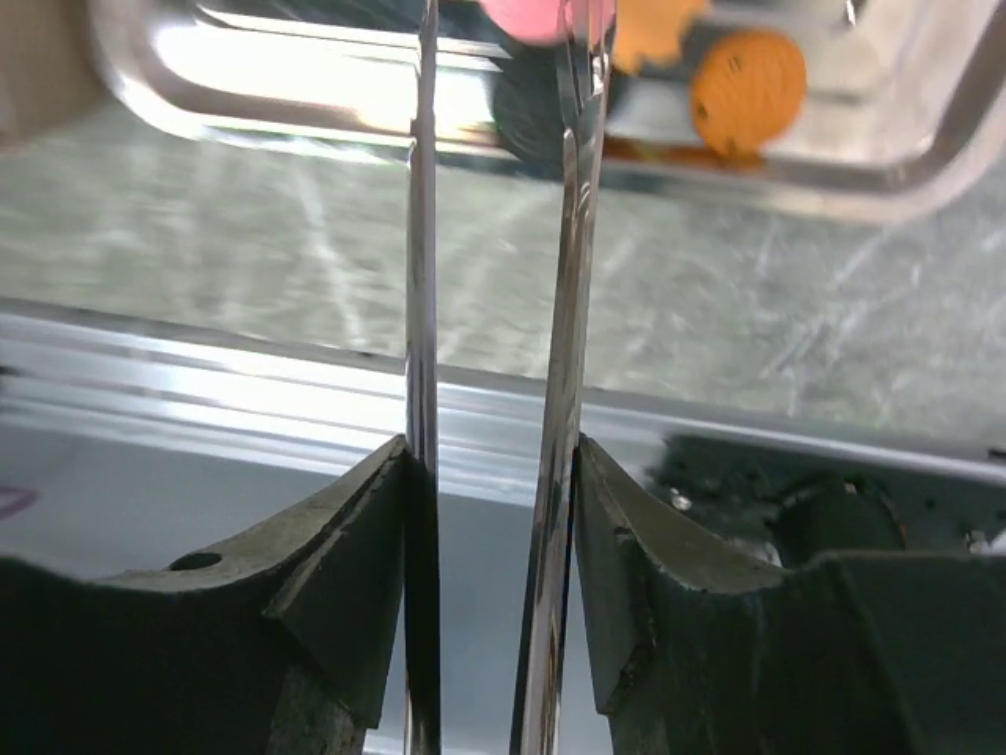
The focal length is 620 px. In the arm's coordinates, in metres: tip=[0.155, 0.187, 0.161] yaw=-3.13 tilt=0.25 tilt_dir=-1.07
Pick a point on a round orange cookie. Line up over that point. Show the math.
Round orange cookie: at (748, 87)
Going straight down, the gripper lands at: (549, 203)
Gap right in the image ~ 0.074 m
Gap up in the image ~ 0.051 m
Image right, in the arm's axes = (cos(yaw), sin(yaw)) = (cos(-3.13), sin(-3.13)) = (-1.000, -0.012)
Image up, in the arm's axes = (-sin(yaw), cos(yaw)) = (0.012, -1.000)
Move = gap right * image right + gap up * image up = 0.074 * (-1.000, -0.012) + 0.051 * (0.012, -1.000) = (-0.073, -0.052) m
Target = tip + move = (0.155, 0.187) + (-0.073, -0.052) = (0.082, 0.135) m
Length of the move = sqrt((-0.073)**2 + (-0.052)**2) = 0.090 m
Already lined up (within 0.02 m)? 0.090 >= 0.02, so no
